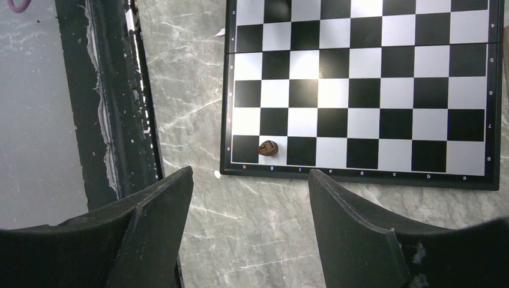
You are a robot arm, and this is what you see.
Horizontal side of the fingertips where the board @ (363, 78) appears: right
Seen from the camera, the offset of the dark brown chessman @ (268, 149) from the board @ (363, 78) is 10 centimeters left, 7 centimeters down and 1 centimeter back.
